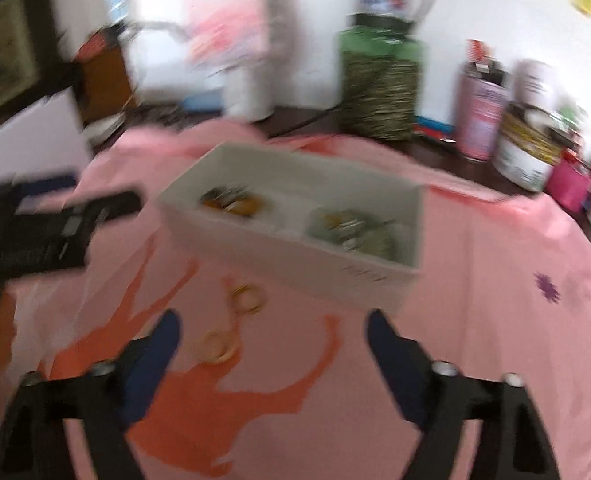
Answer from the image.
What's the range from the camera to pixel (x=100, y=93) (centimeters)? around 151.5 cm
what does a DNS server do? It translates domain names into IP addresses.
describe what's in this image A gripper reaches over a pink cloth with an orange pattern, where two small rings lie in front of an open white box holding small items, with jars and bottles blurred behind.
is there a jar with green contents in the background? yes, near the back
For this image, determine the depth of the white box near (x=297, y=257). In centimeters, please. around 15.8 cm
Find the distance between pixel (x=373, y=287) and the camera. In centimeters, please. around 14.9 cm
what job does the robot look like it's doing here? It seems to be sorting small ring-like items between the tabletop and an open container.
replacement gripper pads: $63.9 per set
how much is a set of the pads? $63.9 per set
